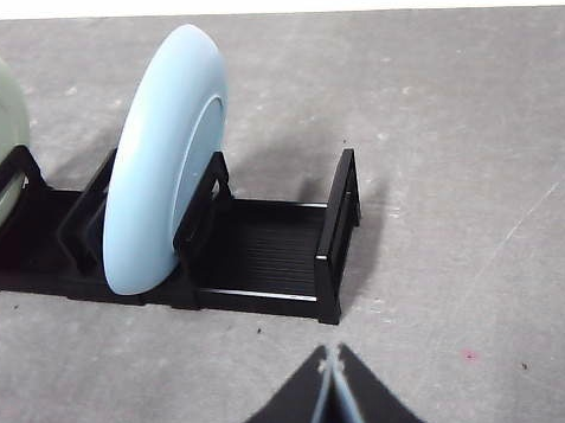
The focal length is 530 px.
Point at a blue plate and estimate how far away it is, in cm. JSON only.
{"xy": [172, 135], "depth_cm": 31.5}
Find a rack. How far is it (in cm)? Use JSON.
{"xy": [254, 256], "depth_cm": 46.2}
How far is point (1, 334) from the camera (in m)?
0.441
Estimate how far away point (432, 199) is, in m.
0.491
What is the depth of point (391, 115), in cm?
58.3
